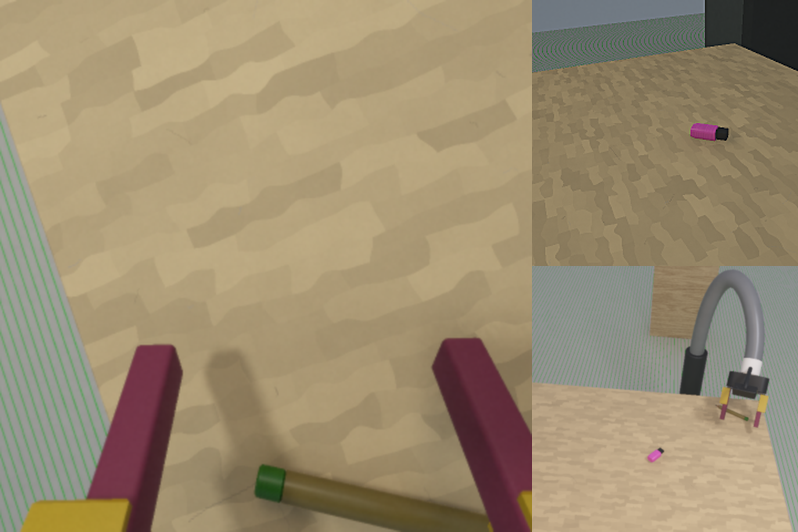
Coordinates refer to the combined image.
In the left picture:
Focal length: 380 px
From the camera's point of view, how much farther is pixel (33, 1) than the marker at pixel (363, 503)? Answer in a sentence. Depth difference is 39 mm.
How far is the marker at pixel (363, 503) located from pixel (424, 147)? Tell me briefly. roughly 153 mm
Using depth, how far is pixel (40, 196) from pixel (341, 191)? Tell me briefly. roughly 147 mm
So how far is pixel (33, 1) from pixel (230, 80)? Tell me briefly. Approximately 110 mm.
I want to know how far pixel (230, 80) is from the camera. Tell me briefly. Looks like 177 mm.
